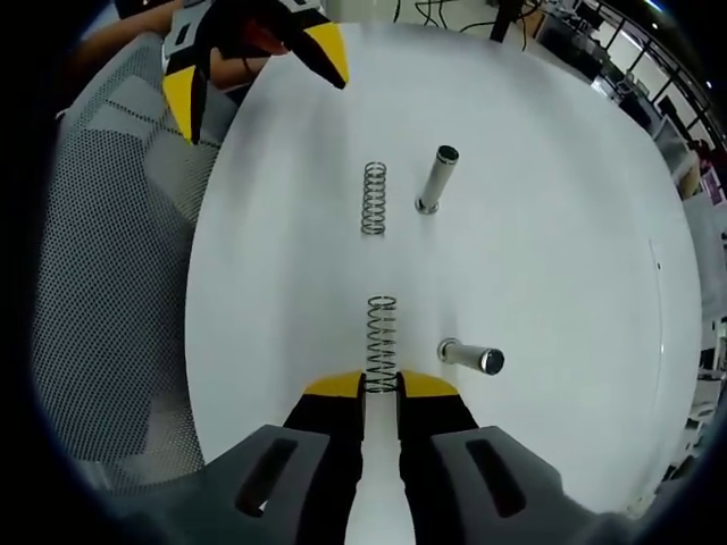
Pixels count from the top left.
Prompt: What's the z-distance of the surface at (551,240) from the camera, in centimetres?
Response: 16

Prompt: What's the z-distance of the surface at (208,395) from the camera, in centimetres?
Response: 13

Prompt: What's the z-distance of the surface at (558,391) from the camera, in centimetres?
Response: 13

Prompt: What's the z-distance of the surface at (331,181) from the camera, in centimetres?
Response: 17

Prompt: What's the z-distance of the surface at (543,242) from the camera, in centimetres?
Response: 16

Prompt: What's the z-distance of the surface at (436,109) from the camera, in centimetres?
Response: 19

